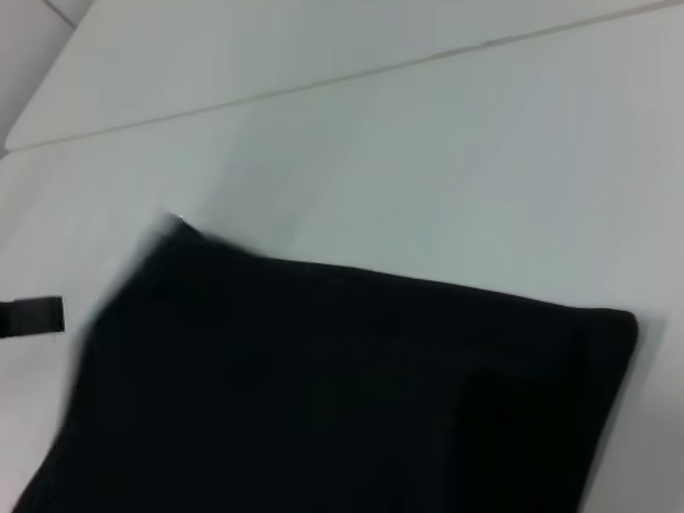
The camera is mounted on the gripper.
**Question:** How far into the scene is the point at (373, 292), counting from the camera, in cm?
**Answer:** roughly 36.3 centimetres

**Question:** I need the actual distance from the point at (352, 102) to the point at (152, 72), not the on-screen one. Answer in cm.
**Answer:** roughly 28.2 centimetres

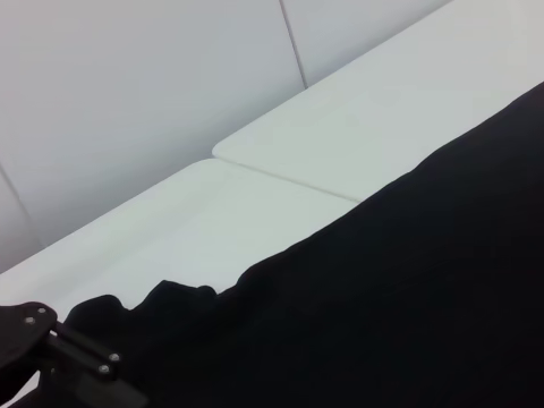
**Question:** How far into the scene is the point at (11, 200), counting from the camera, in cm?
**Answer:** roughly 75.9 centimetres

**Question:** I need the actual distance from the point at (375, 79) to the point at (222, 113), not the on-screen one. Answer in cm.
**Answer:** roughly 19.1 centimetres

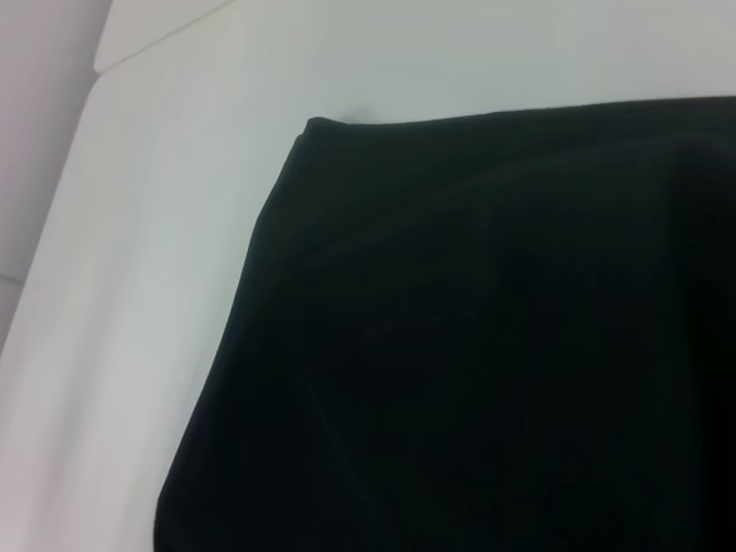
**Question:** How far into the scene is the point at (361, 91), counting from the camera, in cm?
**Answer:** roughly 39.5 centimetres

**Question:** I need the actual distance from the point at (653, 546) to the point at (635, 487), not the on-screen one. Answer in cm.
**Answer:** roughly 1.6 centimetres

